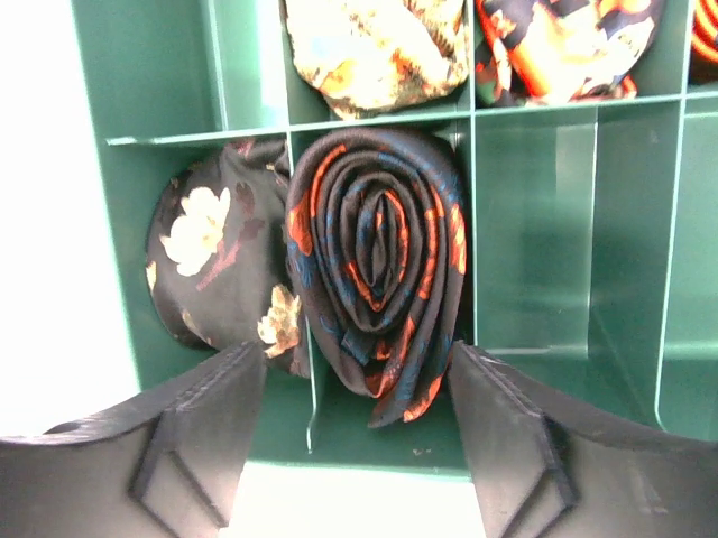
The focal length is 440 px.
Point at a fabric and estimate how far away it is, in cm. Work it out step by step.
Pixel: (377, 234)
Edge pixels: (368, 127), (391, 421)
Size in the image = sqrt((391 - 368)^2 + (421 - 127)^2) = 295 px
Actual size ≈ 9.8 cm
Depth = focal length * actual size / size in the image = 440 * 9.8 / 295 = 14.6 cm
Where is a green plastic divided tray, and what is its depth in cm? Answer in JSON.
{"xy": [591, 280], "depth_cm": 19.7}
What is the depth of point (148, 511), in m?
0.074
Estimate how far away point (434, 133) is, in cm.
16.0
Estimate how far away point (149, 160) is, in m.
0.155
